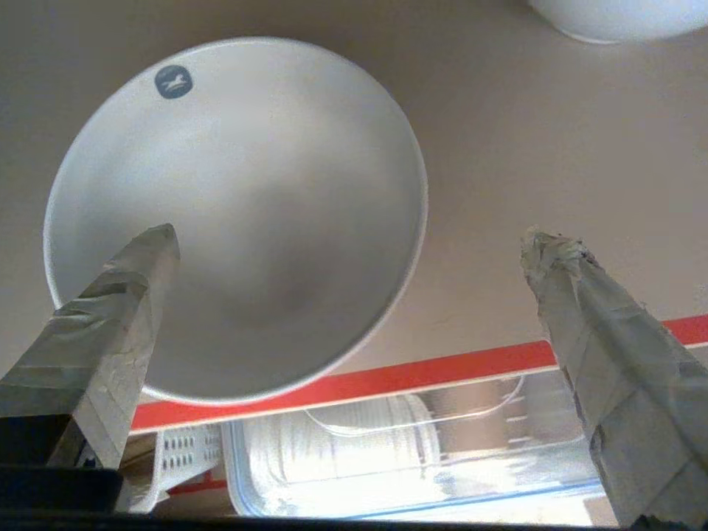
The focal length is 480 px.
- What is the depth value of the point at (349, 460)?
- 0.370 m, roughly.
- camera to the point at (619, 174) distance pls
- I'd estimate 0.206 m.
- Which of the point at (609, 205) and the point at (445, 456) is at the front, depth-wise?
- The point at (609, 205) is closer to the camera.
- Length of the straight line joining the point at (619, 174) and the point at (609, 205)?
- Roughly 0.015 m in a straight line.
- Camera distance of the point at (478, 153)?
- Somewhere near 0.216 m.
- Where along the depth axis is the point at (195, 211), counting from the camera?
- About 0.196 m.
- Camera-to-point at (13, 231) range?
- 0.216 m from the camera.
